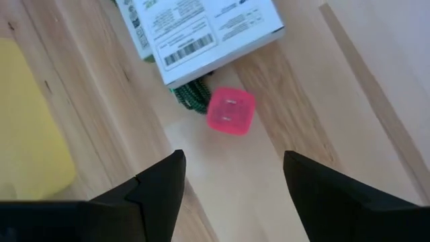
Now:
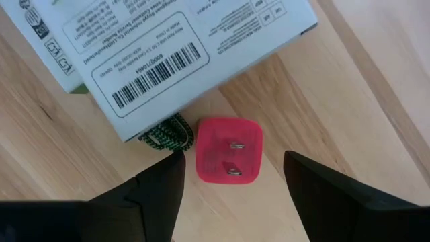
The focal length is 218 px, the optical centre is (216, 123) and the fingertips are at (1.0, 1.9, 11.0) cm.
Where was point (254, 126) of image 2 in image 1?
[251, 97]
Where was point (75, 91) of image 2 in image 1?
[146, 59]
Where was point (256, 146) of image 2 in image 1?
[249, 110]
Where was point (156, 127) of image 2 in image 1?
[186, 86]
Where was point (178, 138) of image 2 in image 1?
[202, 102]
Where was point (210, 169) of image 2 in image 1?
[216, 121]
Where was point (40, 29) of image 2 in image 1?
[136, 23]
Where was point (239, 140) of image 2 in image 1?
[238, 103]
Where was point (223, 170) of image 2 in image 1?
[225, 122]
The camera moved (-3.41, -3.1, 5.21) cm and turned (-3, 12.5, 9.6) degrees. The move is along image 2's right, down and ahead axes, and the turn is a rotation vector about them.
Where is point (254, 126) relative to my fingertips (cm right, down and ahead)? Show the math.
Same point in image 1: (251, 97)
Lens distortion: small
With the camera's turn undone = (251, 97) rotated by (3, -12.5, -9.6) degrees = (198, 84)
Shift in x = 198 − 254 = -56 px
Pixels from centre = 198 − 216 = -18 px
Depth = (focal length × move right − pixels from centre × move ahead) ÷ shift = (218 × (-3.41) − (-18) × 5.21) ÷ (-56) = (-743.38 − (-93.78)) ÷ (-56) = -649.6 ÷ (-56) = 11.6 cm
Right of the camera = (x − centre x) × depth ÷ focal length = (254 − 216) × 11.6 ÷ 218 = 2.0 cm
Down from the camera = (y − centre y) × depth ÷ focal length = (126 − 123) × 11.6 ÷ 218 = 0.2 cm
From the fingertips = (right, down, depth) − fingertips = (2.0, 0.2, 11.6) − (1.0, 1.9, 11.0) = (1.0, -1.7, 0.6) cm
Between the fingers? maybe
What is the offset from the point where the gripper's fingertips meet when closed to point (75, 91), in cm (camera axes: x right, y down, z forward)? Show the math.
Same point in image 1: (146, 59)
Lens distortion: small
With the camera's turn undone = (146, 59) rotated by (3, -12.5, -9.6) degrees = (74, 57)
Shift in y = 57 − 91 = -34 px
Pixels from centre = 57 − 123 = -66 px
Depth = (focal length × move down − pixels from centre × move ahead) ÷ shift = (218 × (-3.1) − (-66) × 5.21) ÷ (-34) = (-675.8 − (-343.86)) ÷ (-34) = -331.94 ÷ (-34) = 9.8 cm
Right of the camera = (x − centre x) × depth ÷ focal length = (75 − 216) × 9.8 ÷ 218 = -6.3 cm
Down from the camera = (y − centre y) × depth ÷ focal length = (91 − 123) × 9.8 ÷ 218 = -1.4 cm
From the fingertips = (right, down, depth) − fingertips = (-6.3, -1.4, 9.8) − (1.0, 1.9, 11.0) = (-7.3, -3.3, -1.2) cm
Between the fingers? no
